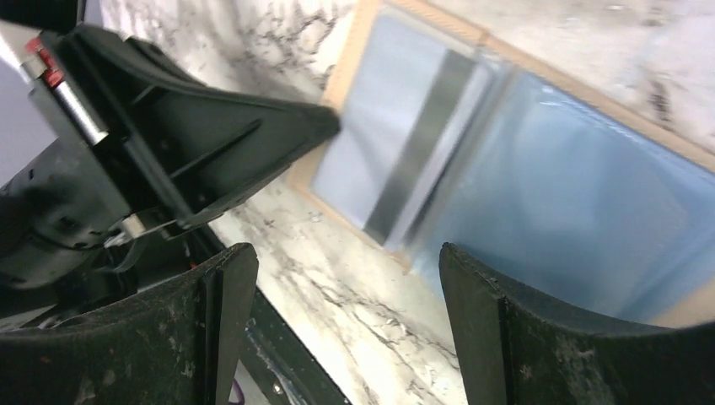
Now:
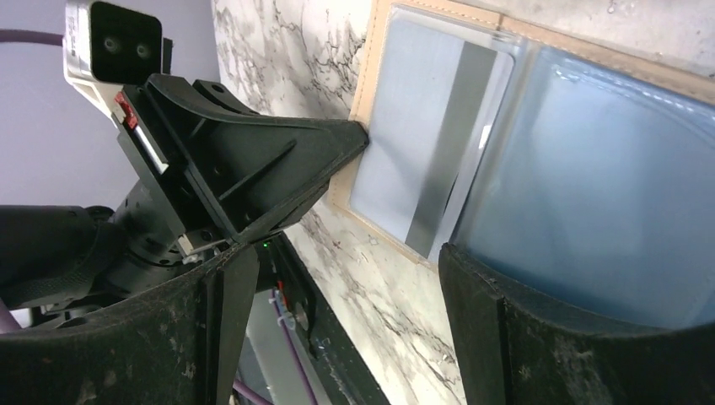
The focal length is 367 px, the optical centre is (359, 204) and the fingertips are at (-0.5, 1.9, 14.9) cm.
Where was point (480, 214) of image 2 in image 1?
[448, 208]
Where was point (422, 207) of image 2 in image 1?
[386, 195]
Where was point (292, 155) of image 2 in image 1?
[255, 135]
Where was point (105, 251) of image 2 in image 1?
[7, 232]
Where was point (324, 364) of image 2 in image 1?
[248, 345]
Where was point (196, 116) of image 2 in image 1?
[142, 80]
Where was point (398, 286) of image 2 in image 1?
[342, 260]
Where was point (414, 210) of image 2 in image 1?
[377, 197]
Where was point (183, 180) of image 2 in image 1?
[122, 152]
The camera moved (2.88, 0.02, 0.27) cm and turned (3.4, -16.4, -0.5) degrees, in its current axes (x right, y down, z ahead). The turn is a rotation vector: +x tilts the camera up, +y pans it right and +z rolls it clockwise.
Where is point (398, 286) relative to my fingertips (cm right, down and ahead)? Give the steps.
Match in image 1: (342, 260)
Lens distortion: small
Without the rotation = (342, 260) rotated by (-3.4, 16.4, 0.5) degrees = (449, 285)
Parallax in x = 449 − 398 = 51 px
Pixels from centre = 449 − 359 = 90 px
Depth = (focal length × move right − pixels from centre × move ahead) ÷ parallax = (367 × 2.88 − 90 × 0.27) ÷ 51 = (1056.96 − 24.3) ÷ 51 = 1032.66 ÷ 51 = 20.2 cm
Right of the camera = (x − centre x) × depth ÷ focal length = (398 − 359) × 20.2 ÷ 367 = 2.1 cm
Down from the camera = (y − centre y) × depth ÷ focal length = (286 − 204) × 20.2 ÷ 367 = 4.5 cm
Offset = (right, down, depth) − fingertips = (2.1, 4.5, 20.2) − (-0.5, 1.9, 14.9) = (2.6, 2.6, 5.3) cm
Between the fingers? no
